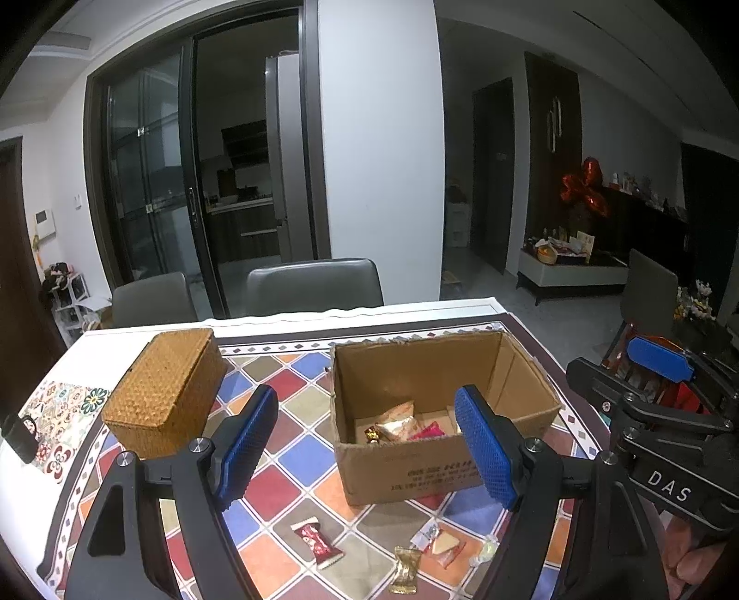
How far into the scene is the red candy seen at (319,545), counting from the camera? Answer in centimetres. 23.1 centimeters
Of the open cardboard box seen at (407,466) and the closed wicker box seen at (166,388), which sits deeper in the scene? The closed wicker box
Compute the depth of pixel (356,116) in camera coordinates. Answer in centimetres. 108.2 centimeters
Pixel (127,254) closer than pixel (144,393)? Nope
